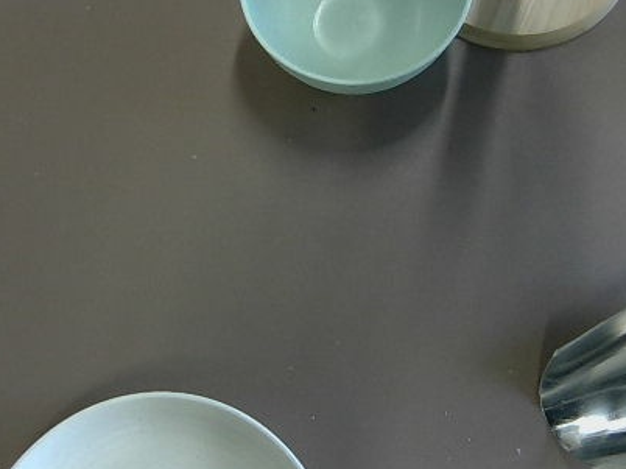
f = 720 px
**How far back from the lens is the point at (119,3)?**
Approx. 47.7 cm.

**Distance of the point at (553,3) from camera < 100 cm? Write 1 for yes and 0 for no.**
1

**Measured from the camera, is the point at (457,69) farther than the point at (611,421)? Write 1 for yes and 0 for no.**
1

